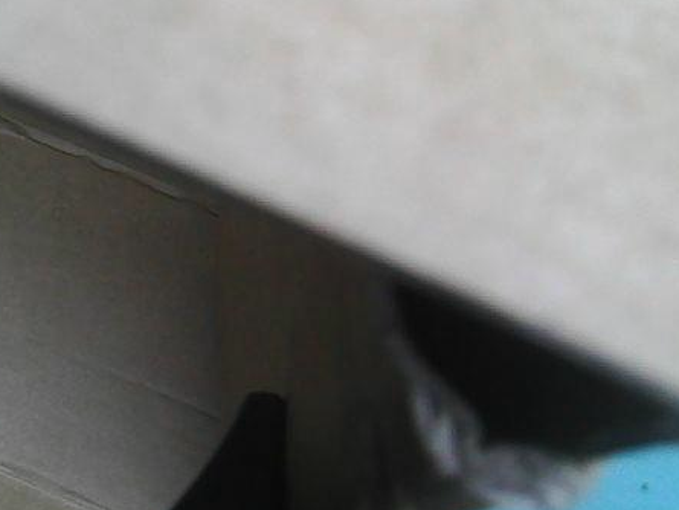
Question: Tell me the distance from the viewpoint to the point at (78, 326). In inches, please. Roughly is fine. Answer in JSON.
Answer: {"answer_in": 12}

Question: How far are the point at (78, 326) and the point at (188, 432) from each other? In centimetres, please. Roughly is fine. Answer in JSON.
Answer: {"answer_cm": 6}

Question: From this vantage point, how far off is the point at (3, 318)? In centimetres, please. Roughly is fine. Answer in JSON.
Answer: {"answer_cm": 31}

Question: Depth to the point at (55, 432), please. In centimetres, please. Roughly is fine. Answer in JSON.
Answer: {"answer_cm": 31}

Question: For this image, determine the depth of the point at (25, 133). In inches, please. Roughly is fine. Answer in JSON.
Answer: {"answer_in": 13}

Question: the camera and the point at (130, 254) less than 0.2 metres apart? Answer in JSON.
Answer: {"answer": false}

